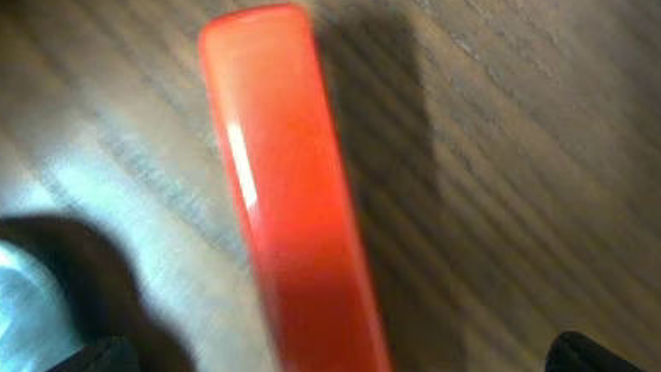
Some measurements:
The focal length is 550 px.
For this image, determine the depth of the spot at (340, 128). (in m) Approximately 0.135 m
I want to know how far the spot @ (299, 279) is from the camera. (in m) Approximately 0.100 m
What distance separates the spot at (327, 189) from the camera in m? Approximately 0.099 m
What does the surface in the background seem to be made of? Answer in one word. Wood
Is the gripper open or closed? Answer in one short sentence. The gripper is open.
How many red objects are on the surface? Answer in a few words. One red object.
